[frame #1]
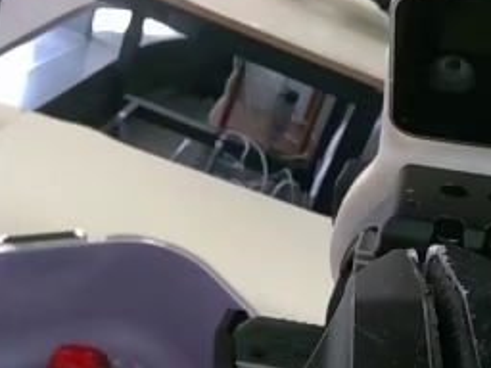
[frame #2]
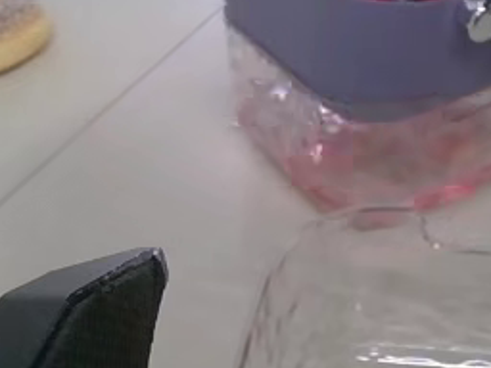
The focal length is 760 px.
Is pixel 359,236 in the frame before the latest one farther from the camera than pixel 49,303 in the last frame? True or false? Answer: true
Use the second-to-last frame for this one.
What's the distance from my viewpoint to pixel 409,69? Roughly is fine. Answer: 6 inches
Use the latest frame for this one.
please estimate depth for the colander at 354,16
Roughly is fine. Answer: 12 inches
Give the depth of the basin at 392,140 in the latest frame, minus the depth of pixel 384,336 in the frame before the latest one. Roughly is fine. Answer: 10 inches
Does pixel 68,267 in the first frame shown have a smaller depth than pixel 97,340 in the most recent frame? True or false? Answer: false
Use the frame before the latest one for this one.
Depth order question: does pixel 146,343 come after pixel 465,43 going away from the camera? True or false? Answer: true
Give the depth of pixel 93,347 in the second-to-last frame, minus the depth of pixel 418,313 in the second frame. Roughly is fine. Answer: 3 inches
